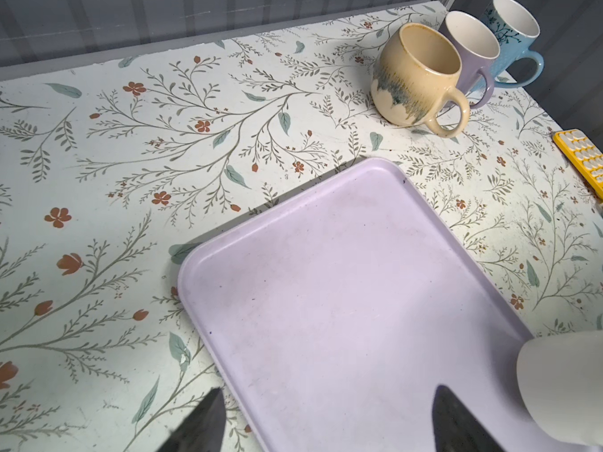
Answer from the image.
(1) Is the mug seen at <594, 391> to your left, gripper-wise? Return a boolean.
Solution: False
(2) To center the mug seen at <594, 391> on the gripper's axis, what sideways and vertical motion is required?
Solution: Right: 203 mm, down: 115 mm
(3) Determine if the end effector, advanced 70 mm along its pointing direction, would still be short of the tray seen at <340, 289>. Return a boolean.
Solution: True
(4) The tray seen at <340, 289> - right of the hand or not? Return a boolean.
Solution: True
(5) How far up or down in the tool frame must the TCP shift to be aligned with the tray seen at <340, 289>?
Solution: Down: 86 mm
